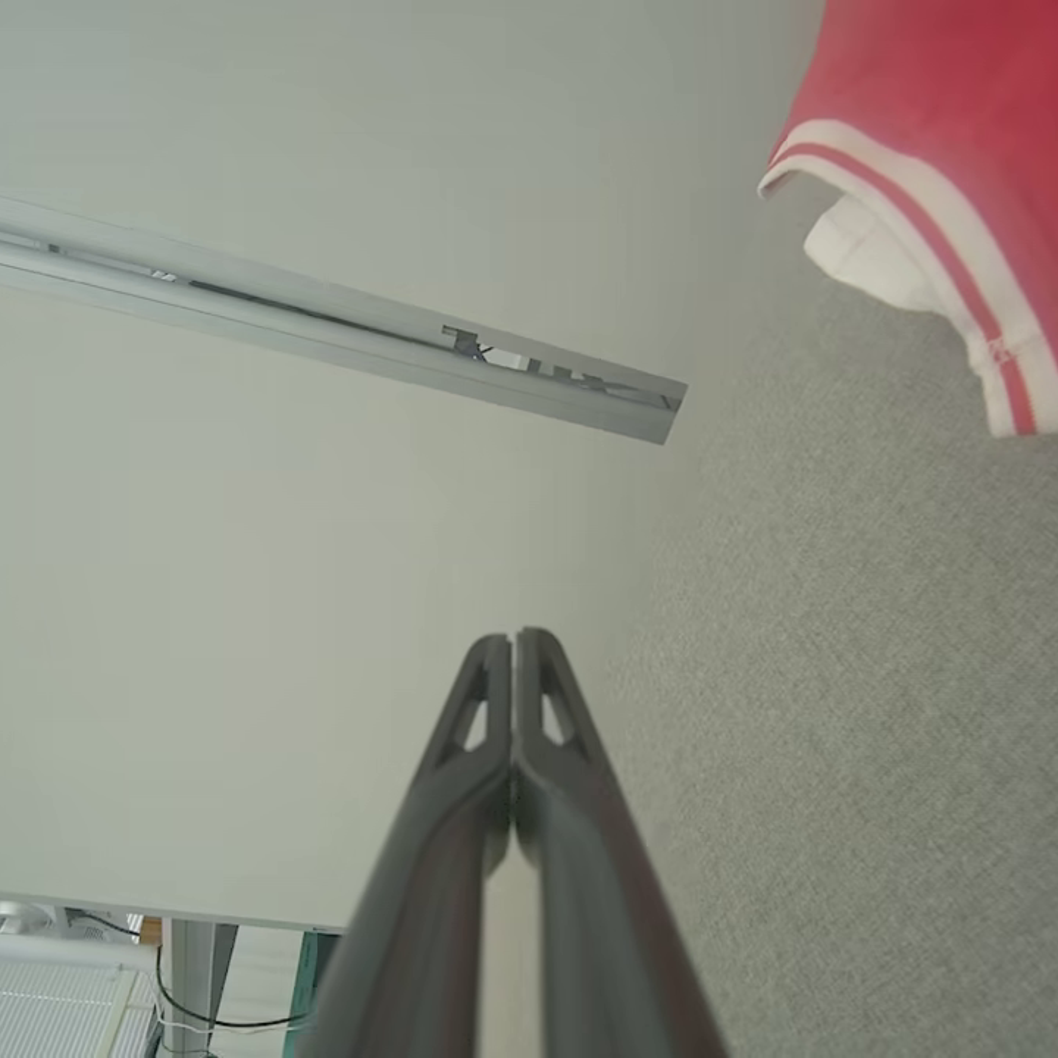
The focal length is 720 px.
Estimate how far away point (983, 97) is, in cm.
14.8
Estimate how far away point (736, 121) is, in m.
0.61
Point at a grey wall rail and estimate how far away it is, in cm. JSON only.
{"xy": [565, 387], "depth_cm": 74.1}
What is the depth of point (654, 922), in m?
0.06
